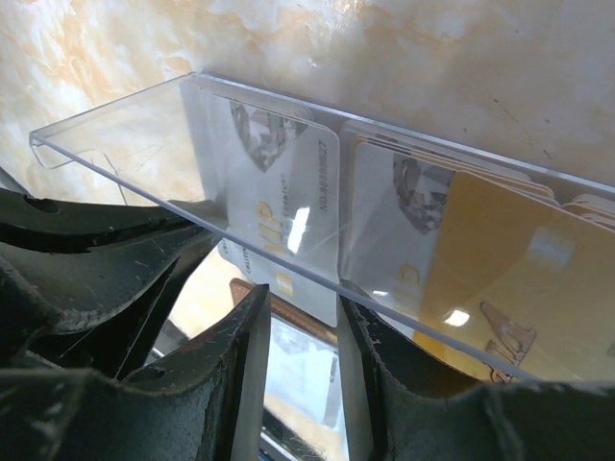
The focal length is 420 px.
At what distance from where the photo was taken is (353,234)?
0.135 meters

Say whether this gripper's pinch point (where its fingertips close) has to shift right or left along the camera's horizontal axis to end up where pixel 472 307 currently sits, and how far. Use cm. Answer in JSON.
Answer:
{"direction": "right", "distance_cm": 4.9}

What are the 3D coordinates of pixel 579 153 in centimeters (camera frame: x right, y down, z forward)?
(6.2, -1.8, 9.2)

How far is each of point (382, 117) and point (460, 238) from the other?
0.133 ft

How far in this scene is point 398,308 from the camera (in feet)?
0.453

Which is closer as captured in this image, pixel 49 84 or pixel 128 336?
pixel 128 336

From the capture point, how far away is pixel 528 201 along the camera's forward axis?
9.9 cm

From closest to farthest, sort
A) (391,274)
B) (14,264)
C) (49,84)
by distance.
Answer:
(14,264) → (391,274) → (49,84)

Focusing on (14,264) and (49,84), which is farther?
(49,84)

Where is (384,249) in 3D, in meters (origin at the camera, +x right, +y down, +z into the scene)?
(0.024, 0.006, 0.130)

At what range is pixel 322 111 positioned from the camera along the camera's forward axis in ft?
0.421

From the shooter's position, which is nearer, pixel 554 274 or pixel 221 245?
pixel 554 274

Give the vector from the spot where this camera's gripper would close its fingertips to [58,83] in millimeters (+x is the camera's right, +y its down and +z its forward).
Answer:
(-139, -104, 85)

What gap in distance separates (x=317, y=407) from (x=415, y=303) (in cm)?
13.7

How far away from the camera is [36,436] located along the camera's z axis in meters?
0.031

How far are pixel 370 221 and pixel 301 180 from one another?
2.8 cm

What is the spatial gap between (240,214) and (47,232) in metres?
0.074

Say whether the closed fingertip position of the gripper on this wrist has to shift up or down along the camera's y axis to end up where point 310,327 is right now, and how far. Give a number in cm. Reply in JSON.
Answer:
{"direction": "down", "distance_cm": 2.3}

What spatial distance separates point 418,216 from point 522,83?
43mm

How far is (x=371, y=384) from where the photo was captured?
0.070m

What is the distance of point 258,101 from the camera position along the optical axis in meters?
0.141

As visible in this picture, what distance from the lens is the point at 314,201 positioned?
0.139 m

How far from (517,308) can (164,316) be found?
0.120m

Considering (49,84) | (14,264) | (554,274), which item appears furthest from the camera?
(49,84)

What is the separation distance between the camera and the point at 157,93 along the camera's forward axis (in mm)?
173

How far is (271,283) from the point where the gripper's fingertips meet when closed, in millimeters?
47

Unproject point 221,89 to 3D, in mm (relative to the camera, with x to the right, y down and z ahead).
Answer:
(-31, -51, 150)
